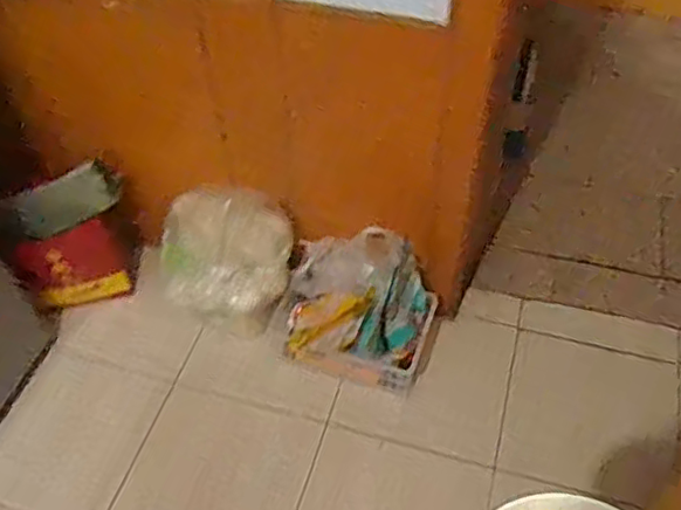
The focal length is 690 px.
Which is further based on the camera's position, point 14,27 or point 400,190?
point 400,190

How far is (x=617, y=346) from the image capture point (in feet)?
5.483

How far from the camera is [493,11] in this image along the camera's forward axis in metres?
1.395

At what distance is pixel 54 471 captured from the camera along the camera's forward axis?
61.32 inches

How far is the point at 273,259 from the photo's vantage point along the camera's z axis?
1513 millimetres

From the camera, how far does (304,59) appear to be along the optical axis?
5.081 feet

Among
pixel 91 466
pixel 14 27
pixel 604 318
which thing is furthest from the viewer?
pixel 604 318

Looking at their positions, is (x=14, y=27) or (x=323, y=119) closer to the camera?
(x=14, y=27)

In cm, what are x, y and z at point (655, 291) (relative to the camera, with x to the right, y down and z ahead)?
(78.3, 9.1, 172.5)

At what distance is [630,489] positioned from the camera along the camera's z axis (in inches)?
58.68

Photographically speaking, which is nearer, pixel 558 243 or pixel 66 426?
pixel 66 426

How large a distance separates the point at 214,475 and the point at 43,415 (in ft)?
1.441

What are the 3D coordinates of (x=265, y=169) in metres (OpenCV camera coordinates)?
(-0.189, -0.215, 1.739)

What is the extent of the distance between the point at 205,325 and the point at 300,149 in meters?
0.493

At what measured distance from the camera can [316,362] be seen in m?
1.604

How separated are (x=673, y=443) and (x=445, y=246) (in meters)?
0.658

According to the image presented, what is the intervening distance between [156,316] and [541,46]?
1.392 meters

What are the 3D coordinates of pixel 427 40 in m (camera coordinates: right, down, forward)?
(0.182, -0.449, 1.452)

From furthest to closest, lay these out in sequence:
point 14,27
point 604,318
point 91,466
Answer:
point 604,318, point 91,466, point 14,27

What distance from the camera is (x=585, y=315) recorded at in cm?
173.9

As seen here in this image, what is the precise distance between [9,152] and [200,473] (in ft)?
2.714

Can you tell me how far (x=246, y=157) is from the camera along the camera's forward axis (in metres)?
1.723

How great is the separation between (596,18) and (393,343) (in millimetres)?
1323
